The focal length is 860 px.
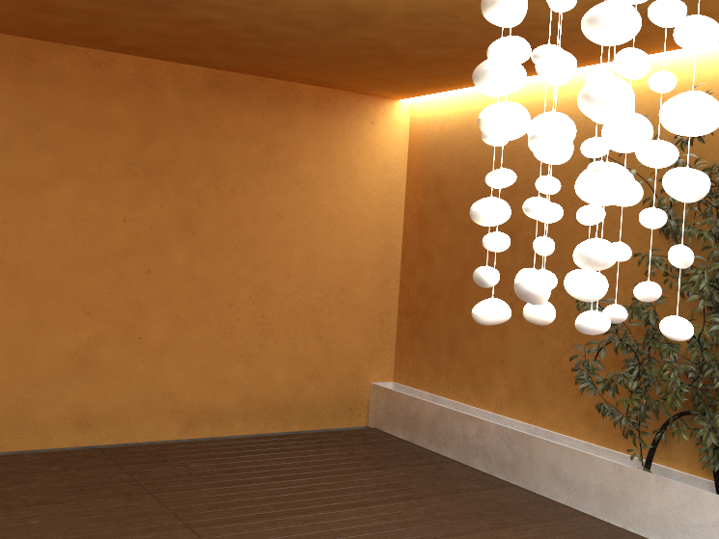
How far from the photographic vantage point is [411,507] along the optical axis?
18.1ft

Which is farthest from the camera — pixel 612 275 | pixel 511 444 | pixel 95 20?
pixel 511 444

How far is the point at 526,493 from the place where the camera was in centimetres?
603

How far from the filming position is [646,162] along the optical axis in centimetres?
246

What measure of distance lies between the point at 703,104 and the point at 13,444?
5.51 m

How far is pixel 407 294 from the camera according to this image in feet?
25.7

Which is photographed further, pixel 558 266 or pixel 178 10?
pixel 558 266

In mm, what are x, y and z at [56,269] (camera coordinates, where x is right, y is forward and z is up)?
(-2244, 6271, 0)

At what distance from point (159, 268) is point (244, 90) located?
5.33ft

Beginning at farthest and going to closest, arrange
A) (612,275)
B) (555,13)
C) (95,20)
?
1. (612,275)
2. (95,20)
3. (555,13)

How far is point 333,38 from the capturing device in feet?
18.1

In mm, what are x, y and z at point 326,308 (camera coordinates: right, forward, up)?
(-291, 7549, -340)

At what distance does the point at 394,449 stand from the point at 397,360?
1.13 m

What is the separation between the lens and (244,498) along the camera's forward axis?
5449 mm

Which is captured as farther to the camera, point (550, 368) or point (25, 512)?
point (550, 368)

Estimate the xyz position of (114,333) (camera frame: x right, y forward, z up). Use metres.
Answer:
(-1.89, 6.54, -0.49)

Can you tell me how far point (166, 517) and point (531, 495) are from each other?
2.52 metres

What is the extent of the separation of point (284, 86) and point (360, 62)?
1138mm

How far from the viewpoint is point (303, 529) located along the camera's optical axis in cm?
496

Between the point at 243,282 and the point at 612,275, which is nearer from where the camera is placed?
the point at 612,275

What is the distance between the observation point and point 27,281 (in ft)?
20.2

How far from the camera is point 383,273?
785 cm

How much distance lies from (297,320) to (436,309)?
121 cm
